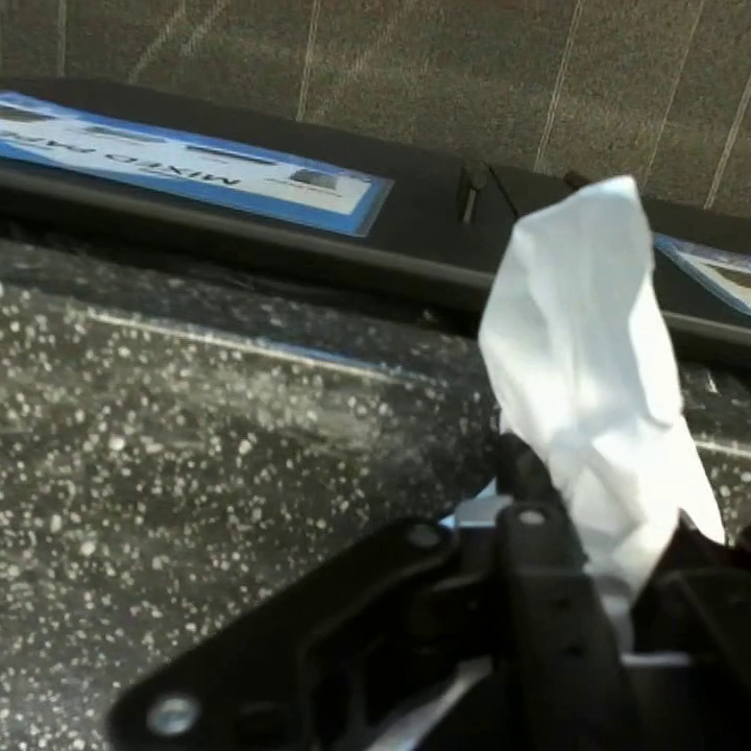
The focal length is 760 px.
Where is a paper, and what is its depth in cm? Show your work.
Pixel: (574, 337)
Edge pixels: (546, 209), (639, 591)
Apparent size = √((639 − 546)² + (591 − 209)²) = 393 px
Real size ≈ 7.2 cm
Distance from the camera = focal length × real size ÷ apparent size = 760 × 7.2 ÷ 393 = 13.9 cm
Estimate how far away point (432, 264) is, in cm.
34.9
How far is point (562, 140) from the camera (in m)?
0.971
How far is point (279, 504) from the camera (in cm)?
18.9
